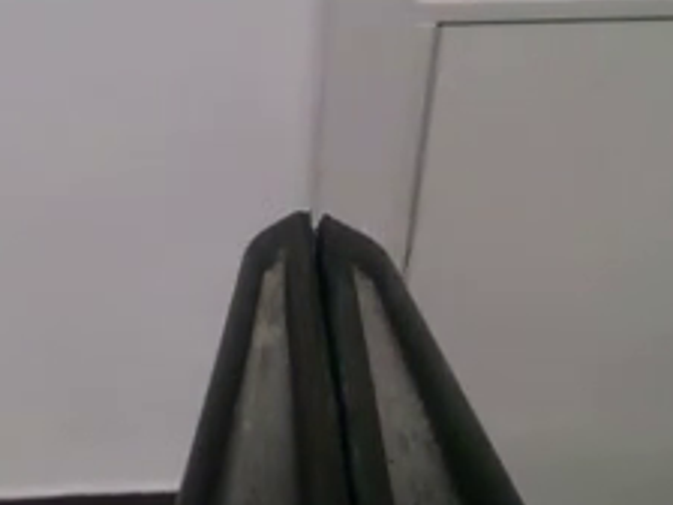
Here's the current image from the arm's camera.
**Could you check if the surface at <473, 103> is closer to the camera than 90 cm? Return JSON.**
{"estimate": true}

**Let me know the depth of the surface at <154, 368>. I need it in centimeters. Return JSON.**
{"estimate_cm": 94.2}

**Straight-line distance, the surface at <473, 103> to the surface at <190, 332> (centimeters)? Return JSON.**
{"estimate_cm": 50.7}

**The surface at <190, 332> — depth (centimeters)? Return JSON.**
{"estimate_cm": 91.7}

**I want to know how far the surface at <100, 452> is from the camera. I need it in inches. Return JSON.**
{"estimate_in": 39.6}

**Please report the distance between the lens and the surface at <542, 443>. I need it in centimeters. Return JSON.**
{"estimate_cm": 65.9}

